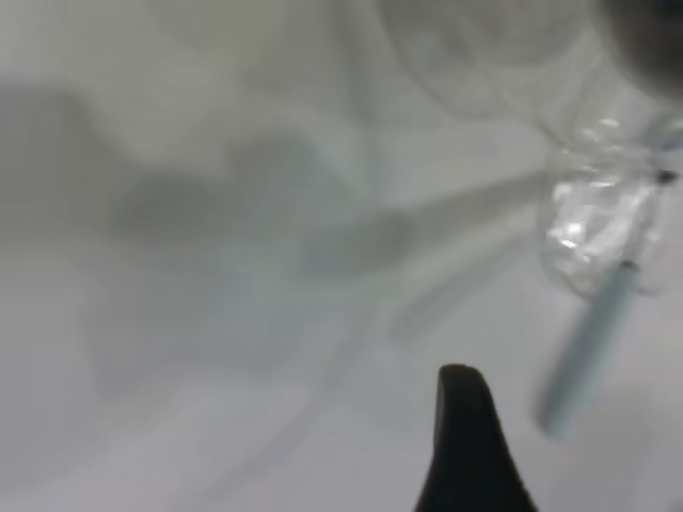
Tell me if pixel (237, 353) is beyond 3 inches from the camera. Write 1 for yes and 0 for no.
1
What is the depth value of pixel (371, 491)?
Estimated at 9.4 inches.
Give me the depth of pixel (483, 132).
7.7 inches or so.
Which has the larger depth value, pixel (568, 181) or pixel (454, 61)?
The farther one is pixel (568, 181).
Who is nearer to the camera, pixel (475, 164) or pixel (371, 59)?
Going with pixel (371, 59).
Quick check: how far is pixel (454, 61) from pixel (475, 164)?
I get 1.4 inches.
